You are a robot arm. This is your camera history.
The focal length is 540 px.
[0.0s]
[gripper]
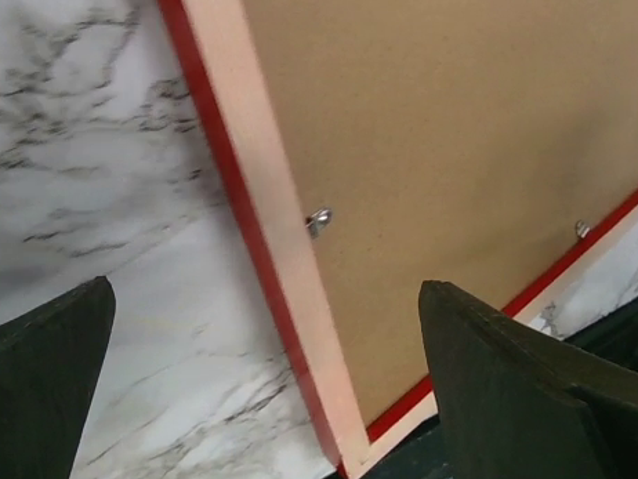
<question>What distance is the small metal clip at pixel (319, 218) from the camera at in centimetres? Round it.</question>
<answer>Approximately 20 centimeters.</answer>
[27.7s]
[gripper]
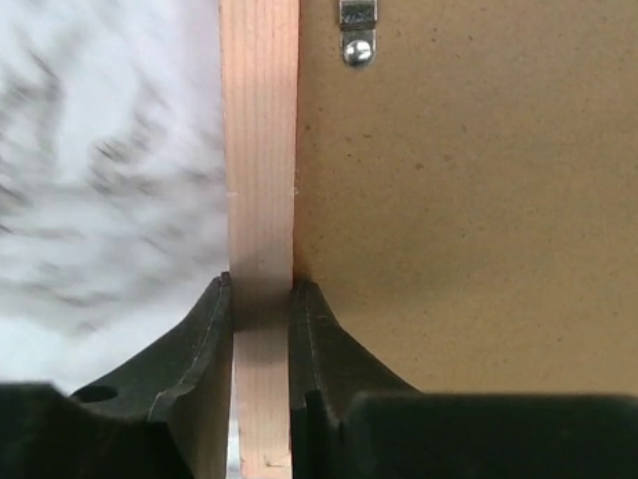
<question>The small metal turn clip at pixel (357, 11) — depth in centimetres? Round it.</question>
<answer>It's 12 centimeters away.</answer>
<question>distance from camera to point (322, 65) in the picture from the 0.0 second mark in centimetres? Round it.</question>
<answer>18 centimeters, roughly.</answer>
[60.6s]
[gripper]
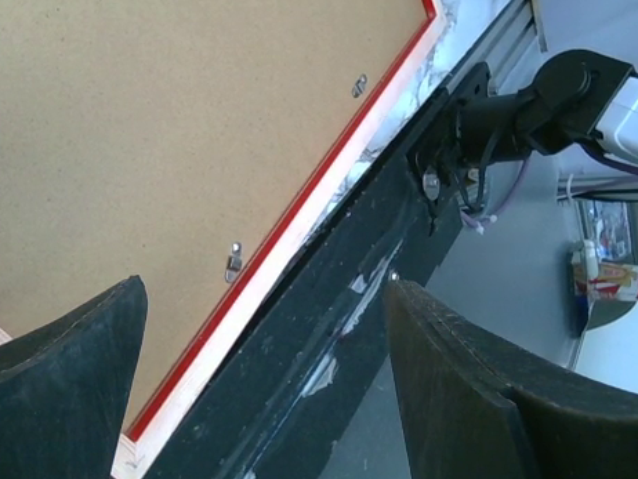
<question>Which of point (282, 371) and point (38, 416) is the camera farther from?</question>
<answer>Probably point (282, 371).</answer>
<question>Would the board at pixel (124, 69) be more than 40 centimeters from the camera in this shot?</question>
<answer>No.</answer>
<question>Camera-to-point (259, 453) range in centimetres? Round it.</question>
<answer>Close to 33 centimeters.</answer>
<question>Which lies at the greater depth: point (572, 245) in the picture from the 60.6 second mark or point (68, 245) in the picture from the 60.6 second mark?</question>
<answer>Point (572, 245) in the picture from the 60.6 second mark is further away.</answer>
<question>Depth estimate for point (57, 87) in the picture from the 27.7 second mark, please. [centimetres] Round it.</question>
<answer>Maybe 13 centimeters.</answer>
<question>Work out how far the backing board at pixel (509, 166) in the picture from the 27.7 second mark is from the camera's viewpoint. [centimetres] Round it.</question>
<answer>About 14 centimeters from the camera.</answer>
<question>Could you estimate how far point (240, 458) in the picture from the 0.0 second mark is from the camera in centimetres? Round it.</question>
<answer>It's 24 centimeters away.</answer>
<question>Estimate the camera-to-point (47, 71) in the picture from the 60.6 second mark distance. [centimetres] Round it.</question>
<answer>About 21 centimeters.</answer>
